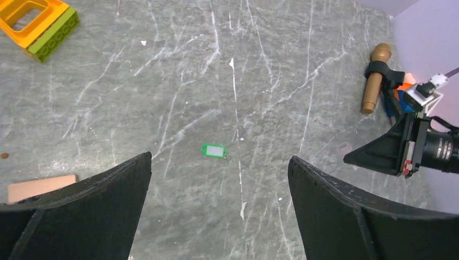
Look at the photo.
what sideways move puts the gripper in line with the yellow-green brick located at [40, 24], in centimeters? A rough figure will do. left: 27
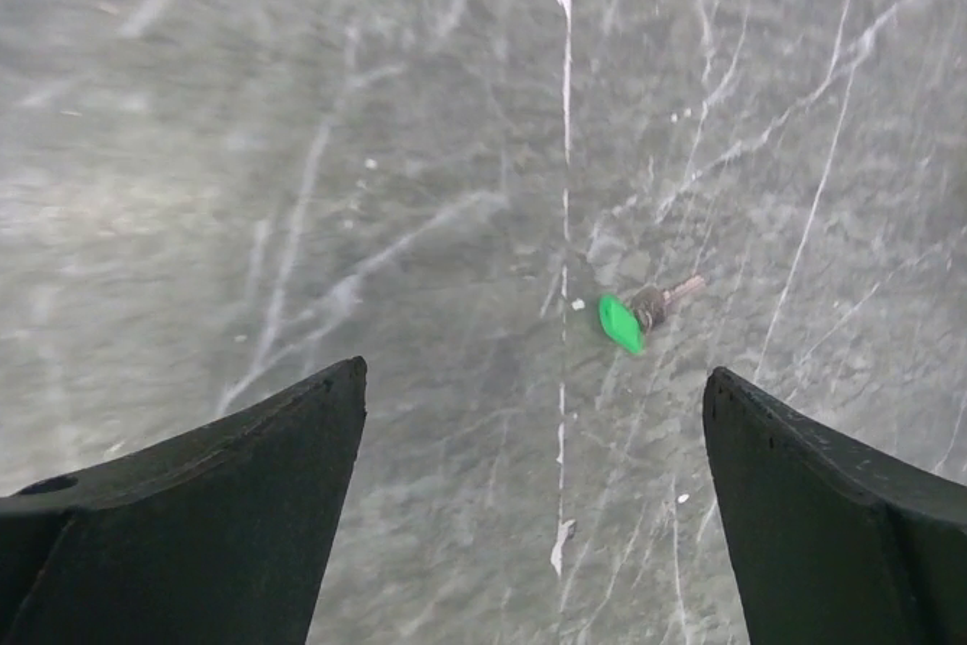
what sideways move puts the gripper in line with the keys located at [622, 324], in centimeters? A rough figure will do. right: 4
